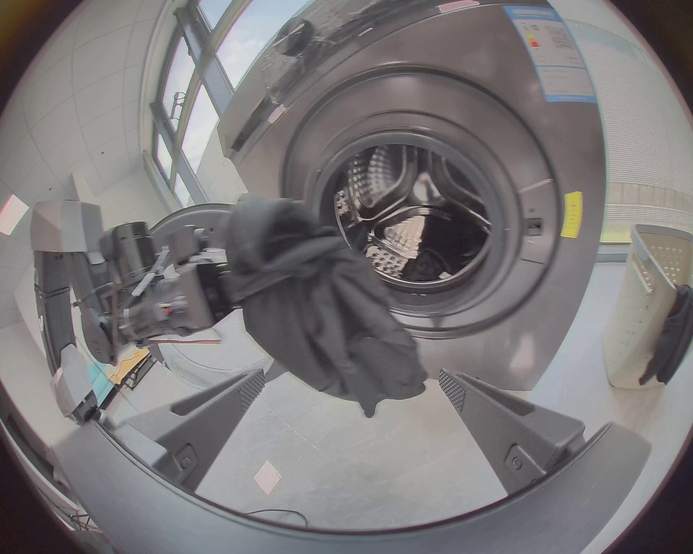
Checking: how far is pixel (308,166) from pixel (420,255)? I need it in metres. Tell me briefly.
The straight-line distance between pixel (308,166) and pixel (420,255) is 0.345 metres.
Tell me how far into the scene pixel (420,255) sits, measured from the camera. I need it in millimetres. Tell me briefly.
Looking through the camera, pixel (420,255) is about 472 millimetres away.
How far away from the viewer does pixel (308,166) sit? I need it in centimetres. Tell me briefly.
Pixel (308,166) sits 27.3 centimetres from the camera.
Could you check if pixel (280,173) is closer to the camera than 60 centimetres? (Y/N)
Y
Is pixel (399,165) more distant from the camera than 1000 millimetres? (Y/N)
N
